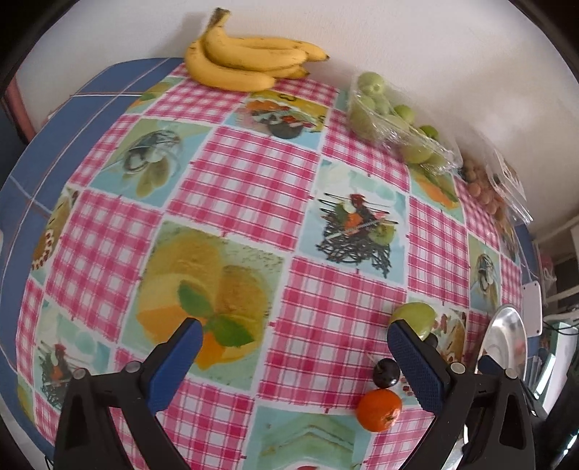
> the depth at pixel (367, 282)? I need it in inches. Format: JSON
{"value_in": 8.0}
> how much farther is pixel (466, 252) compared to pixel (261, 213)
I need it in inches. Format: JSON
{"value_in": 2.1}
> Along the viewing direction, how far away is pixel (151, 243)? I need it in inches. Format: JSON
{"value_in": 6.6}
> need distance pixel (359, 167) to pixel (367, 282)
I need it in inches. Format: JSON
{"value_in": 5.5}
> Given pixel (279, 333) and pixel (359, 167), return the one closer to the camera. Format: JSON
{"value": "pixel (279, 333)"}
